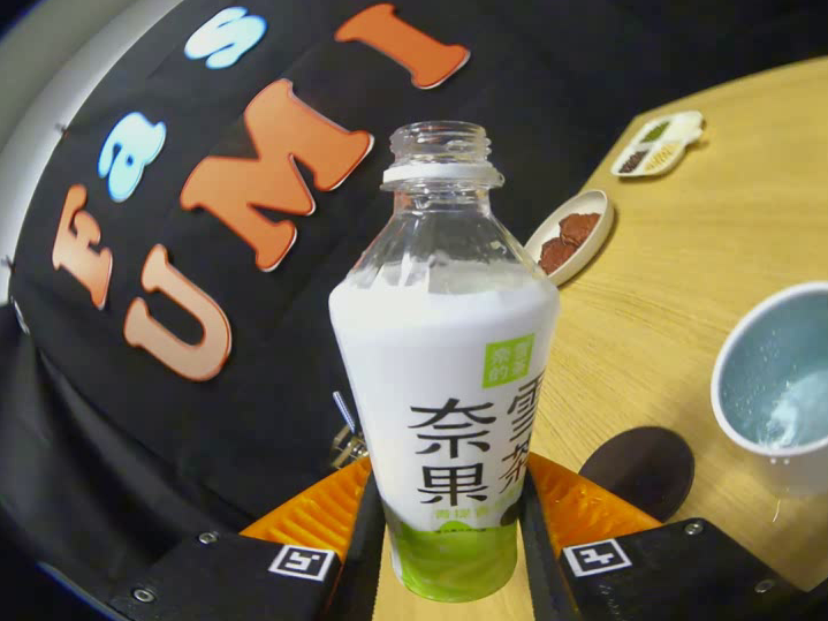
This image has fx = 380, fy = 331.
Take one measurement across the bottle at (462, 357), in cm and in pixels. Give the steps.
Physical span: about 5.2 cm
Opposite edges: (350, 386), (553, 334)
Apparent span = sqrt((553 - 350)^2 + (386 - 334)^2) = 210 px
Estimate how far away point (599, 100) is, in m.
0.67
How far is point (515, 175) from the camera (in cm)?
67.5
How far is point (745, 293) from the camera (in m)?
0.24
